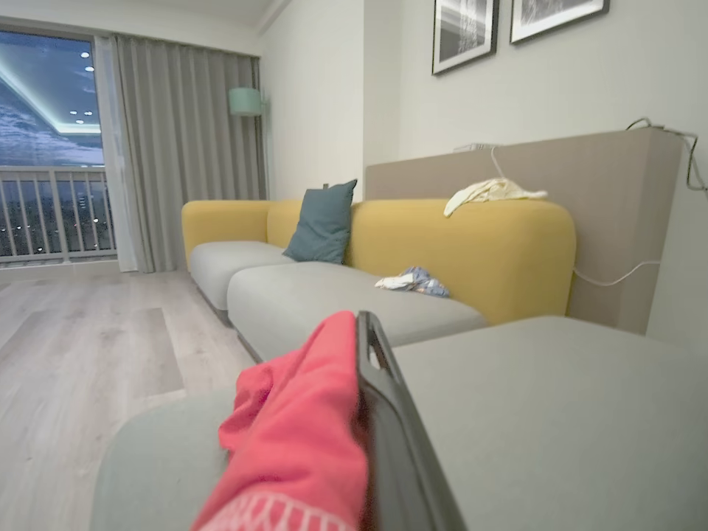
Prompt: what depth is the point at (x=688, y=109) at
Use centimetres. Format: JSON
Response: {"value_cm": 116.7}

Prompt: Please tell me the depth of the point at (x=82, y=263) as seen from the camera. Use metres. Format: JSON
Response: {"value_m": 3.232}

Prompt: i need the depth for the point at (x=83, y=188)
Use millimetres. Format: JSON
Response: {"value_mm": 3298}

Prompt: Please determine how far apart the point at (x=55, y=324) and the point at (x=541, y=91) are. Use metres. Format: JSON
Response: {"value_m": 2.740}

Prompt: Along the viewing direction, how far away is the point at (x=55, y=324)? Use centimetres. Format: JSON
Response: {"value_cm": 199.9}

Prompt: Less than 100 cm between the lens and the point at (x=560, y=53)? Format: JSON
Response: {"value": false}

